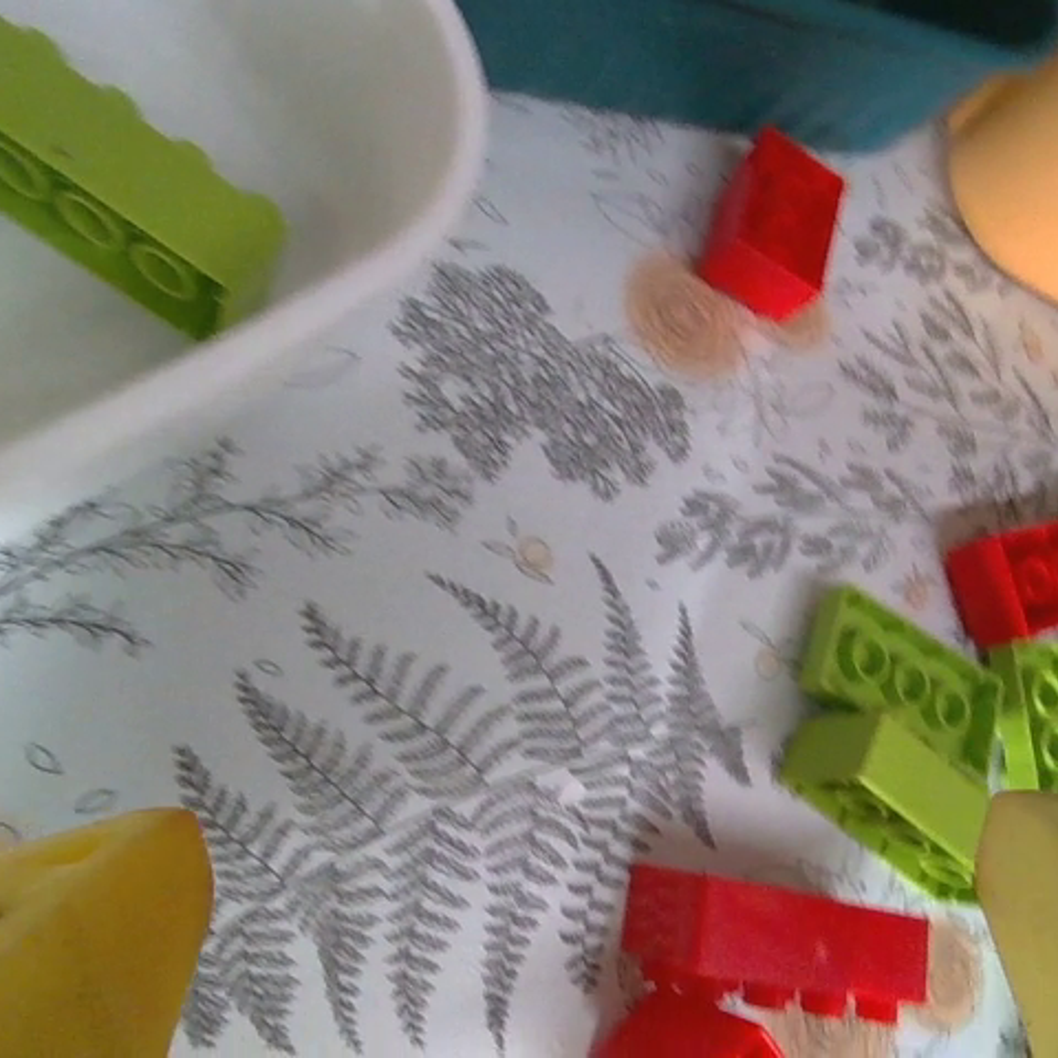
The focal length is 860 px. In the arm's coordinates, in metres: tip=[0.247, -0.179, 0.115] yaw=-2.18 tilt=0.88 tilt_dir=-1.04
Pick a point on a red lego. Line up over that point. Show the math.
Red lego: at (776, 210)
Spot straight below the gripper: (373, 834)
Error right in the picture ≈ 0.100 m
Error up in the picture ≈ 0.172 m
Picture right, in the arm's axes = (cos(yaw), sin(yaw)) = (cos(-2.18), sin(-2.18)) = (-0.572, -0.820)
Picture up, in the arm's axes = (-sin(yaw), cos(yaw)) = (0.820, -0.572)
Move = error right × picture right + error up × picture up = 0.100 × (-0.572, -0.820) + 0.172 × (0.820, -0.572) = (0.084, -0.180) m
Target = tip + move = (0.247, -0.179) + (0.084, -0.180) = (0.331, -0.359) m
Length of the move = √(0.084² + (-0.180)²) = 0.199 m
Lined up before the move (within 0.02 m)? 0.199 ≥ 0.02, so no
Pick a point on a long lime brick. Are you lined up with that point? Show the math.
Long lime brick: at (869, 660)
Spot straight below the gripper: (373, 834)
Error right in the picture ≈ 0.134 m
Error up in the picture ≈ 0.044 m
Picture right, in the arm's axes = (cos(yaw), sin(yaw)) = (cos(-2.18), sin(-2.18)) = (-0.572, -0.820)
Picture up, in the arm's axes = (-sin(yaw), cos(yaw)) = (0.820, -0.572)
Move = error right × picture right + error up × picture up = 0.134 × (-0.572, -0.820) + 0.044 × (0.820, -0.572) = (-0.041, -0.135) m
Target = tip + move = (0.247, -0.179) + (-0.041, -0.135) = (0.206, -0.314) m
Length of the move = √((-0.041)² + (-0.135)²) = 0.141 m
Lined up (within 0.02 m)? 0.141 ≥ 0.02, so no
